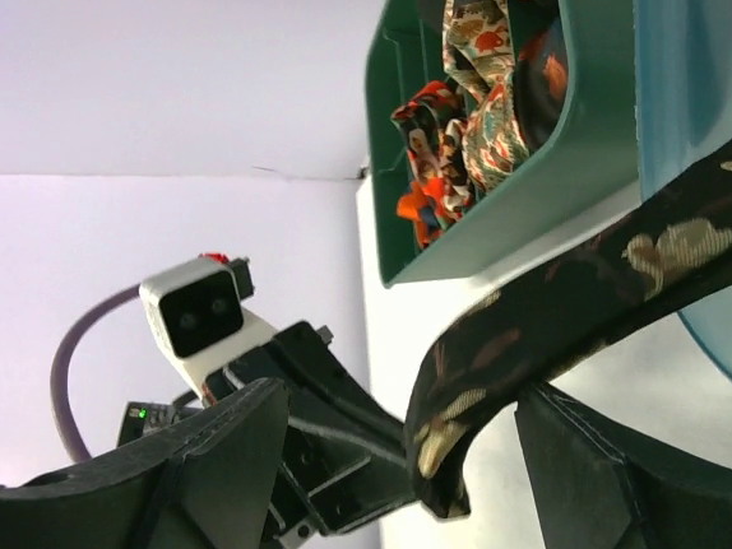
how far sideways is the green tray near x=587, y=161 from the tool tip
right: 8.5 cm

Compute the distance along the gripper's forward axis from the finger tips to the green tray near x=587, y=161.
11.2 cm

